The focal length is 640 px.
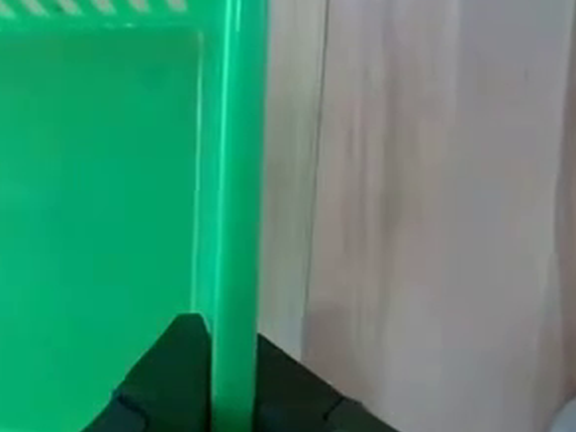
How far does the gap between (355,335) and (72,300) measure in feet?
0.470

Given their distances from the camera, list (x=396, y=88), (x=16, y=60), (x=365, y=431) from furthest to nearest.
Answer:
1. (x=396, y=88)
2. (x=16, y=60)
3. (x=365, y=431)

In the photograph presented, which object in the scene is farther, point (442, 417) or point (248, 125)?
point (442, 417)

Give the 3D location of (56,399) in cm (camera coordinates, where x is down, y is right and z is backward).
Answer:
(6.4, -8.0, -21.0)

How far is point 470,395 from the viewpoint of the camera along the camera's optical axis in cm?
30.8

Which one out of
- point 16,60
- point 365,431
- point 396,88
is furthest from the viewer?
point 396,88

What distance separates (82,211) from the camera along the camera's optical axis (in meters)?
0.211

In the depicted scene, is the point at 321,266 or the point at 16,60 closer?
the point at 16,60

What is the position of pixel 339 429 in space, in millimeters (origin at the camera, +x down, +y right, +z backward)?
(22, 5, -68)

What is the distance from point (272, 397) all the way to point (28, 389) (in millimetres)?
166

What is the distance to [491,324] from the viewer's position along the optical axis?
30.6 centimetres

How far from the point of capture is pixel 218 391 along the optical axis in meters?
0.079

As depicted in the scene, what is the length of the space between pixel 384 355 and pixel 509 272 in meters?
0.065

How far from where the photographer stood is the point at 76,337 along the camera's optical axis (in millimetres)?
211

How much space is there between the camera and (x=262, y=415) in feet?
0.241

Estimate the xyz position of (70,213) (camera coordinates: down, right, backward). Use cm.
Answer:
(-0.1, -7.4, -21.1)

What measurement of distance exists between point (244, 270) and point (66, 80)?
0.512 ft

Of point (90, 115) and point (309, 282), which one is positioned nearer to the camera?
point (90, 115)

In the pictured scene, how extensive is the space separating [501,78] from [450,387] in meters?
0.138

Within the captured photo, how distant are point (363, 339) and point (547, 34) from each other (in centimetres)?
15.2

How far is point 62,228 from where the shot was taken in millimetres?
211

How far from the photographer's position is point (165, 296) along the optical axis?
0.210 meters

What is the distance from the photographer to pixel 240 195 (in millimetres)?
82
